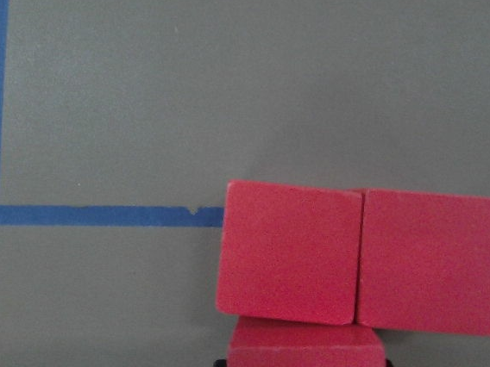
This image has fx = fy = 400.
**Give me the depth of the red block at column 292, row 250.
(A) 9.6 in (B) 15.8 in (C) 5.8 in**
C

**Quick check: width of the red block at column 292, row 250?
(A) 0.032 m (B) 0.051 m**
B

